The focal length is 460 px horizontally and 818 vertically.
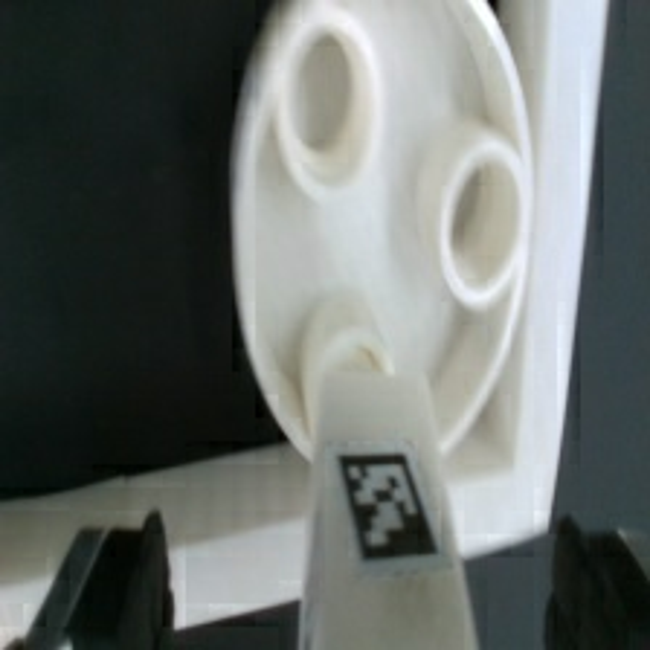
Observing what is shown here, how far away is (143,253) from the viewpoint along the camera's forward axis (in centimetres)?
16.6

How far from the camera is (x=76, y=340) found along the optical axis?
16.8 cm

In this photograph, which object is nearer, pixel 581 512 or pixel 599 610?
pixel 599 610

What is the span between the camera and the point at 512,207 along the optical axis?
0.161 metres

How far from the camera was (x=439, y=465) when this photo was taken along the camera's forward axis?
4.91 inches

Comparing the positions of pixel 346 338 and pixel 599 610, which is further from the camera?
pixel 346 338

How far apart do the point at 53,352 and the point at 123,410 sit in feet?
0.087

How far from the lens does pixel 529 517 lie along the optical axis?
19.1 centimetres

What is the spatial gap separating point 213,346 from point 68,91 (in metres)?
0.068

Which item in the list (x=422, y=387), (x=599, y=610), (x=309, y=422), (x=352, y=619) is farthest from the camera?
(x=309, y=422)

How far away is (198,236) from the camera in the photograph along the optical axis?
0.168 meters

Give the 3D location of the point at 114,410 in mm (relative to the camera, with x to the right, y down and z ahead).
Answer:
(-83, 20, 177)

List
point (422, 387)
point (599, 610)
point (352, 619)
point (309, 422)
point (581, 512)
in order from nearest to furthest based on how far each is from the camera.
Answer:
point (599, 610) < point (352, 619) < point (422, 387) < point (309, 422) < point (581, 512)

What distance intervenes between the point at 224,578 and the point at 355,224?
0.286ft

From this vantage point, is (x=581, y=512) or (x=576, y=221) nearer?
(x=576, y=221)

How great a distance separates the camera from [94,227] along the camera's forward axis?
0.161m

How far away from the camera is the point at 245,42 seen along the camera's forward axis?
6.14 inches

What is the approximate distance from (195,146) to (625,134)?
0.174 meters

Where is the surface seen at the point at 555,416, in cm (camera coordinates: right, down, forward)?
(8.9, 2.1, 18.1)

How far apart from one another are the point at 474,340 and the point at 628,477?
0.122m

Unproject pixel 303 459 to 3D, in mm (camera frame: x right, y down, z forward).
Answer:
(-11, 32, 186)

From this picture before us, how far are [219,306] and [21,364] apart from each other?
0.071 meters

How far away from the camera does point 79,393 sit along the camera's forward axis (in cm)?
17.3
